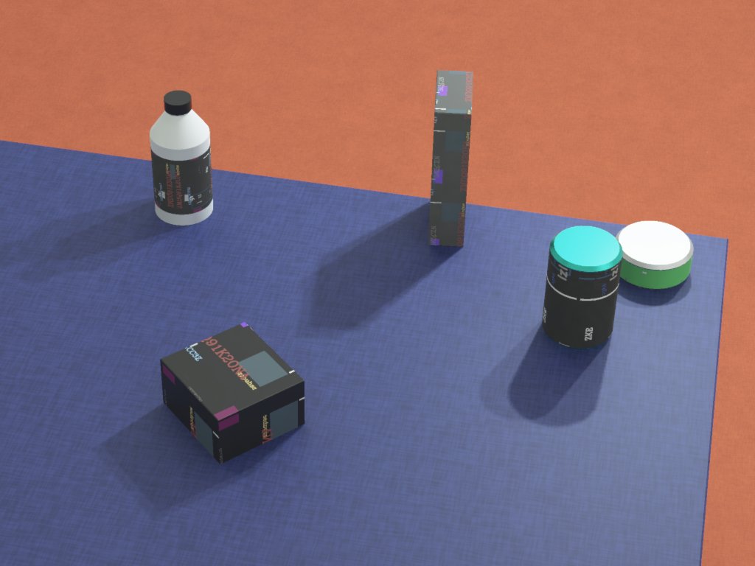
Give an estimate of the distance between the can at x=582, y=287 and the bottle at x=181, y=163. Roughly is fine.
0.5 metres.
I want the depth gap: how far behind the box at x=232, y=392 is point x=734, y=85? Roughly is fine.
2.0 metres.
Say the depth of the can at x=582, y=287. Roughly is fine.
1.8 metres.
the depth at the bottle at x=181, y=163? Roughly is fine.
2.0 metres.
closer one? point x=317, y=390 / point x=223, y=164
Point x=317, y=390.
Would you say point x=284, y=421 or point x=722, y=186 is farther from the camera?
Point x=722, y=186.
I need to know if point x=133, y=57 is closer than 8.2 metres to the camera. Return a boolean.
True
